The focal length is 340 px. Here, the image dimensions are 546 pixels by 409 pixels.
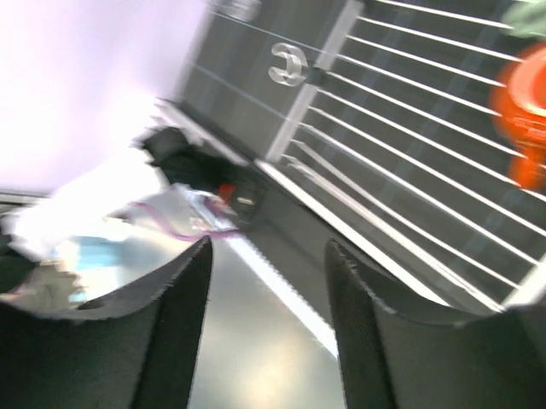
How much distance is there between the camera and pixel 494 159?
0.329 m

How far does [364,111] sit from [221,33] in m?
0.376

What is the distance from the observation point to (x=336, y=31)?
470 millimetres

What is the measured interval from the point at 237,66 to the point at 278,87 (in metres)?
0.123

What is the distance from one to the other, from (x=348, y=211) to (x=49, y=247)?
1.291 feet

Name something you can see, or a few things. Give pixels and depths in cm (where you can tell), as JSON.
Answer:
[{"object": "orange mug", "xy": [525, 112], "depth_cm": 23.4}, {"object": "hook", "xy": [293, 65]}]

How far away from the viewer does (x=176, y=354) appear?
9.4 centimetres

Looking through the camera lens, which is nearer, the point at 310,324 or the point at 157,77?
the point at 310,324

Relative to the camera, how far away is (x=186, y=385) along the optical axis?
10.6cm

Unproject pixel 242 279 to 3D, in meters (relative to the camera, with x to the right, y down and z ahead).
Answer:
(-0.051, 0.120, 0.537)

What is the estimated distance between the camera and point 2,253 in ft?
1.308

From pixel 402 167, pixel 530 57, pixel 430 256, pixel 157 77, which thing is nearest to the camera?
pixel 530 57

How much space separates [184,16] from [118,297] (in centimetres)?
74.9

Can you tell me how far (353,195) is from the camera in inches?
16.81

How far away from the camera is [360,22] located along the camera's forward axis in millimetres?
446

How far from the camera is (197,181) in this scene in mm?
516

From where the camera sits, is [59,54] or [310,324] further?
[59,54]

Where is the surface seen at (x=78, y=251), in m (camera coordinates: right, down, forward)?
(-0.431, 0.105, 0.730)
